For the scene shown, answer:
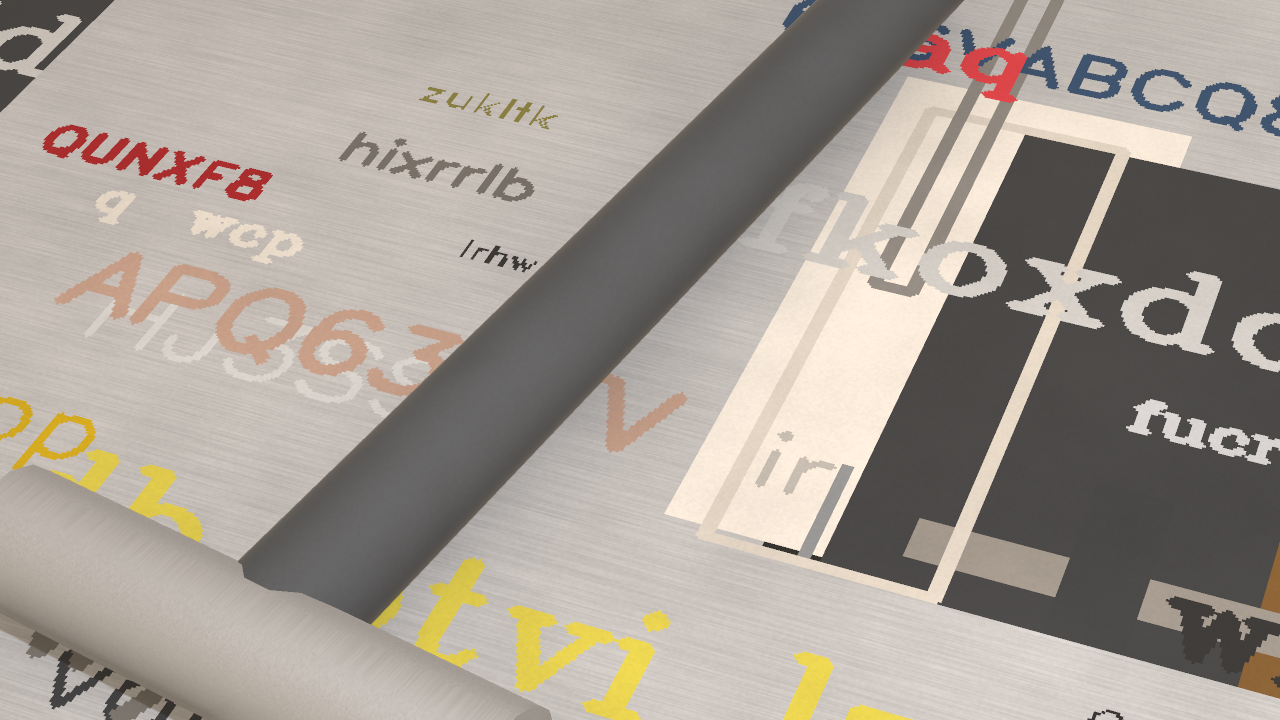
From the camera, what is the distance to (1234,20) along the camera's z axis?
0.59 m

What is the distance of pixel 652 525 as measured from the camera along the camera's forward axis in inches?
18.37

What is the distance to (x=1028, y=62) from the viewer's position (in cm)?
58.1

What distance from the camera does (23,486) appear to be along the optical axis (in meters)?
0.44

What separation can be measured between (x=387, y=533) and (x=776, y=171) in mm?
134

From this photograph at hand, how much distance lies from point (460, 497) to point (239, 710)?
6.1 cm

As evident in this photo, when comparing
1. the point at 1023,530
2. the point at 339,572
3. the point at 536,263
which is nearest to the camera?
the point at 339,572

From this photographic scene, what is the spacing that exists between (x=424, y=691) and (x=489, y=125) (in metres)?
0.20

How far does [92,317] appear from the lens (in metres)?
0.52

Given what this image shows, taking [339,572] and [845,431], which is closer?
[339,572]

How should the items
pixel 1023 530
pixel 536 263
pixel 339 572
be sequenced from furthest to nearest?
pixel 536 263 > pixel 1023 530 > pixel 339 572

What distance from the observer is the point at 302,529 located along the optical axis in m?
0.43

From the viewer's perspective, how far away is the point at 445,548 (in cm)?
46.3

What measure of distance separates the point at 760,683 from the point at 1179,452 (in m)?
0.10

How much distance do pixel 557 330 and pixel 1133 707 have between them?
12.9 cm

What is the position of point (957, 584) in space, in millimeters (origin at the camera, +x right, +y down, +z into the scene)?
(59, 41, 454)

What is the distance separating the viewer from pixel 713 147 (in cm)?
51.4

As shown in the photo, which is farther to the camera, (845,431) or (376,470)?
(845,431)

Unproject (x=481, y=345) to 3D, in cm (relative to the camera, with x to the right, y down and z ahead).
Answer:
(-3.0, -0.3, 46.8)

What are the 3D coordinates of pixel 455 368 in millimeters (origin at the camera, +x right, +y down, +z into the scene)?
(-35, 2, 463)

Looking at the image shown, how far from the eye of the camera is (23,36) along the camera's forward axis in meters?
0.59

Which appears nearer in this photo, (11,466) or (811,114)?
(11,466)

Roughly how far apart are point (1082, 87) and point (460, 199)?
0.15 m
